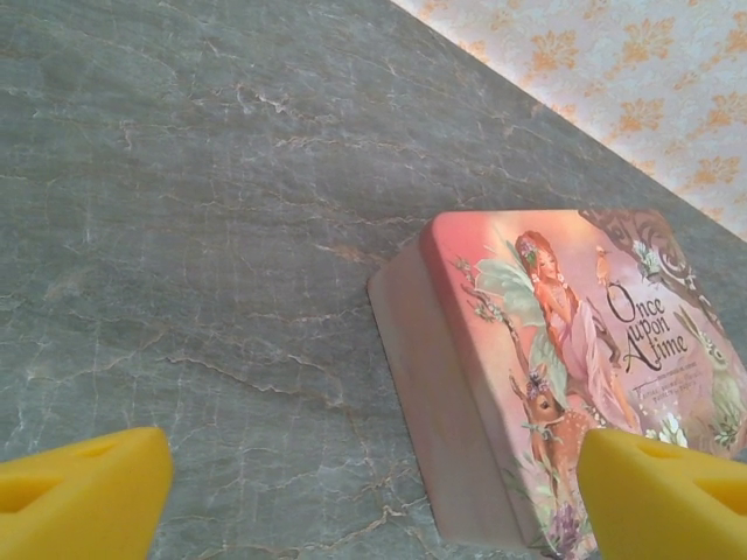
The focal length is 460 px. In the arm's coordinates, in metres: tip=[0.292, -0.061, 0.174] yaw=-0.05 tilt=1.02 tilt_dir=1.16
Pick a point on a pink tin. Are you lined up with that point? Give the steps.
Pink tin: pixel (560, 351)
Where the gripper would land if lowered straight down: (211, 487)
Error right in the image ≈ 0.158 m
Error up in the image ≈ 0.067 m
Image right, in the arm's axes = (cos(yaw), sin(yaw)) = (cos(-0.05), sin(-0.05)) = (0.999, -0.050)
Image up, in the arm's axes = (-sin(yaw), cos(yaw)) = (0.050, 0.999)
Move = error right · image right + error up · image up = 0.158 · (0.999, -0.050) + 0.067 · (0.050, 0.999) = (0.161, 0.059) m
Target = tip + move = (0.292, -0.061) + (0.161, 0.059) = (0.453, -0.002) m
Length of the move = √(0.161² + 0.059²) = 0.171 m
Lined up (within 0.02 m)? 0.171 ≥ 0.02, so no
